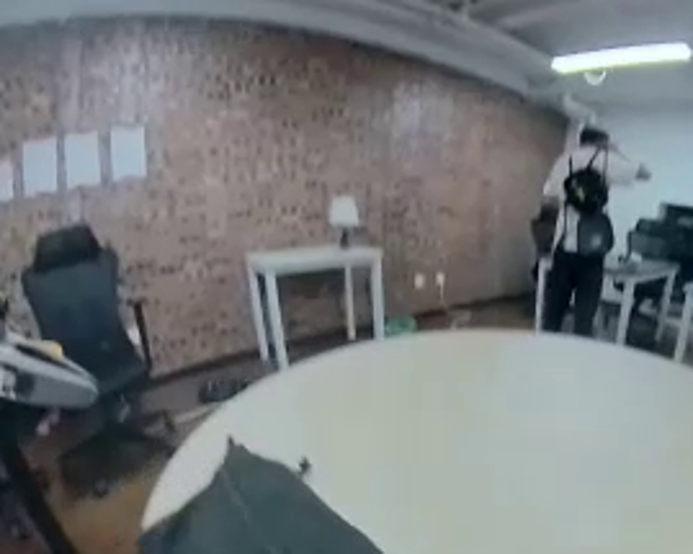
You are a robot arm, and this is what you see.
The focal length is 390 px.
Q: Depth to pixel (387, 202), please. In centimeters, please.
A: That's 350.4 centimeters.
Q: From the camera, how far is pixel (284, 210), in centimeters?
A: Maybe 315.2 centimeters.
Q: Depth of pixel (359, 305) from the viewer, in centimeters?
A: Depth: 350.3 centimeters.
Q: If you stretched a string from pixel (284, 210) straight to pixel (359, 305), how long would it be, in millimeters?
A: I'd say 981 millimeters.
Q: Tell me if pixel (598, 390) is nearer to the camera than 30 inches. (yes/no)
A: Yes.
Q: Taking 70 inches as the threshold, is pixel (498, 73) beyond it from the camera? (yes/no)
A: Yes.
